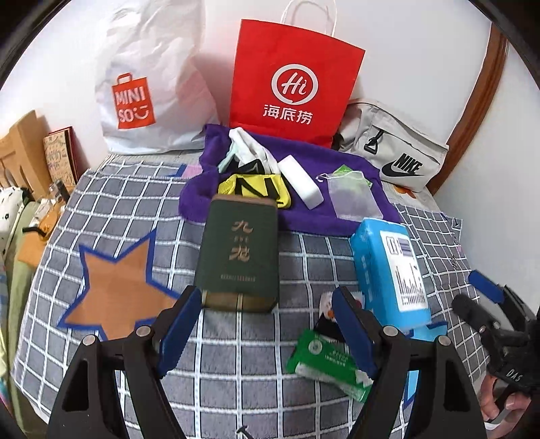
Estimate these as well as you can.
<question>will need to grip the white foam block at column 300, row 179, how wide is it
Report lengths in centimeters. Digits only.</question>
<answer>3.1</answer>
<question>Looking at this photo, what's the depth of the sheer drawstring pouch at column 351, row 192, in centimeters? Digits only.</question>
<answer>34.5</answer>
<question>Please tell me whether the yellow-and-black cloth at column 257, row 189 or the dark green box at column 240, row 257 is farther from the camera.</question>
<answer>yellow-and-black cloth</answer>
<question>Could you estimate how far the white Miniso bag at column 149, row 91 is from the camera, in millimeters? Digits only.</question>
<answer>222</answer>
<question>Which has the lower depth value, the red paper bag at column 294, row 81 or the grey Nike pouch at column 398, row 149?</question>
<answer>red paper bag</answer>
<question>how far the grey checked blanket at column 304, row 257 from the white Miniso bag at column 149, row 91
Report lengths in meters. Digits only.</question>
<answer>0.344</answer>
